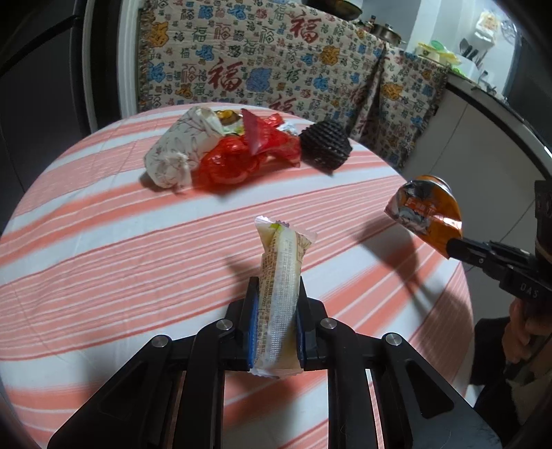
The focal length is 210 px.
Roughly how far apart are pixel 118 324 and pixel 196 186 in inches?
6.07

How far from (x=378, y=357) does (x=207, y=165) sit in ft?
0.636

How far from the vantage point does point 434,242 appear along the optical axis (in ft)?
0.509

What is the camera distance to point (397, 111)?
68.4 centimetres

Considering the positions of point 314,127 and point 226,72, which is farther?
point 226,72

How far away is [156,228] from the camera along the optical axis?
6.59 inches

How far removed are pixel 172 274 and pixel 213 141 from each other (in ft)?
0.392

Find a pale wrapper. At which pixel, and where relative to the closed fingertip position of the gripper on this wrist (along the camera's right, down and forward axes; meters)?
(281, 294), offset (0.004, -0.005, -0.037)

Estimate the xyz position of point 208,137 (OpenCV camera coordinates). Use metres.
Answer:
(-0.058, -0.081, 0.170)

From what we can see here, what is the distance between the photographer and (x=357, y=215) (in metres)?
0.237

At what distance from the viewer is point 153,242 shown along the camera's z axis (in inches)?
6.20

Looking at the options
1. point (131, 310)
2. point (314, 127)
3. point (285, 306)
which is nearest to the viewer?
point (285, 306)

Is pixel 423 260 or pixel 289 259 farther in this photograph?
pixel 423 260

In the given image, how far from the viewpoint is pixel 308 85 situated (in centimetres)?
68.7

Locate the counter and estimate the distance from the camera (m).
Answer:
(104, 249), 0.141 m

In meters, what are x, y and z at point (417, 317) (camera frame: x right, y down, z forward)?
(0.139, 0.087, 0.158)

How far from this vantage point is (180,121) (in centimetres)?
16.6

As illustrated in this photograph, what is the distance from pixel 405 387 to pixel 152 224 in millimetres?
202

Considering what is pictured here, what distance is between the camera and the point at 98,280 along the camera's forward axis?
12.1cm
